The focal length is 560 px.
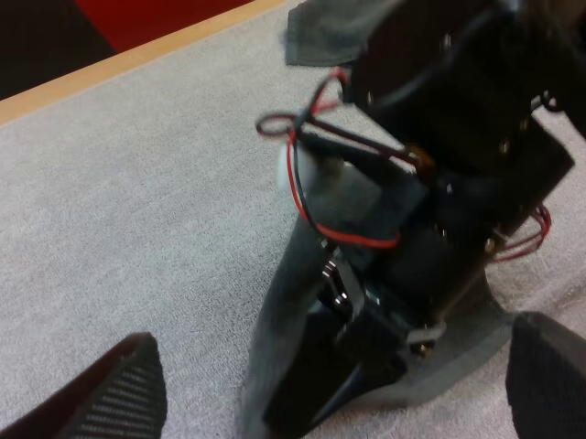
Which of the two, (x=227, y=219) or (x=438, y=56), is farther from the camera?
(x=227, y=219)

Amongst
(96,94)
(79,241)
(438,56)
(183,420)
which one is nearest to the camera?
(438,56)

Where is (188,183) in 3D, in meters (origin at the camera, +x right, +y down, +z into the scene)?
(-0.115, -0.045, 0.548)

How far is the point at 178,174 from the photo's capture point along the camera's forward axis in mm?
556

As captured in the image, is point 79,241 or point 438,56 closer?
point 438,56

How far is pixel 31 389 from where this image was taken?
16.67 inches

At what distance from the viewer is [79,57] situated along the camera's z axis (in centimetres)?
69.6

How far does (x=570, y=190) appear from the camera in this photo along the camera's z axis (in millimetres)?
547

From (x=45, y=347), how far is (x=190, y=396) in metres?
0.12

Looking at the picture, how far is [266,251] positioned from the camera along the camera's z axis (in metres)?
0.50

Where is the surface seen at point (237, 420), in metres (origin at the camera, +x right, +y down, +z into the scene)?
(-0.049, 0.140, 0.410)

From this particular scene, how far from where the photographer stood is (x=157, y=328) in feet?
1.49

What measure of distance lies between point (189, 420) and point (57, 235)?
8.56 inches

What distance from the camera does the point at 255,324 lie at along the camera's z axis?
45.5cm

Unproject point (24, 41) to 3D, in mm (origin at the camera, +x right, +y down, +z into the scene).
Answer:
(-353, -236, 705)

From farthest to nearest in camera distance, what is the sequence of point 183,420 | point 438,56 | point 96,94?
point 96,94 > point 183,420 > point 438,56

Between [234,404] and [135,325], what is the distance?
0.11m

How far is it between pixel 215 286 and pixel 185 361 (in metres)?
0.07

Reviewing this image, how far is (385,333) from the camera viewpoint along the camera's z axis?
8.50 inches

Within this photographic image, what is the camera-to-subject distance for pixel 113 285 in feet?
1.57

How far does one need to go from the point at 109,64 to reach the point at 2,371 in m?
0.38

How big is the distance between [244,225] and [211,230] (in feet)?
0.10

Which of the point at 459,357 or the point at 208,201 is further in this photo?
the point at 208,201
